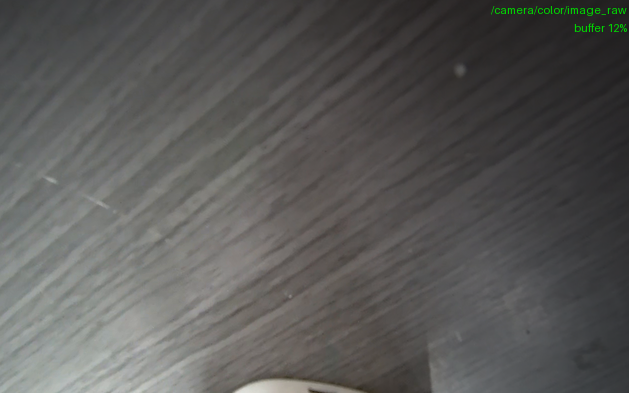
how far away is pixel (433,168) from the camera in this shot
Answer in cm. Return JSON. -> {"estimate_cm": 7.7}
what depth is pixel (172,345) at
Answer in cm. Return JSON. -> {"estimate_cm": 9.0}
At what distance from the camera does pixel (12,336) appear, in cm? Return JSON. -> {"estimate_cm": 9.1}
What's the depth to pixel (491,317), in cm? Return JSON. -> {"estimate_cm": 8.5}
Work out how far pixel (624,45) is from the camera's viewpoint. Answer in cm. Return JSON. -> {"estimate_cm": 7.1}
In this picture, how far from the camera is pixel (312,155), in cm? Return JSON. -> {"estimate_cm": 7.7}
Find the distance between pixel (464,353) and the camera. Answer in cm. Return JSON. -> {"estimate_cm": 8.7}
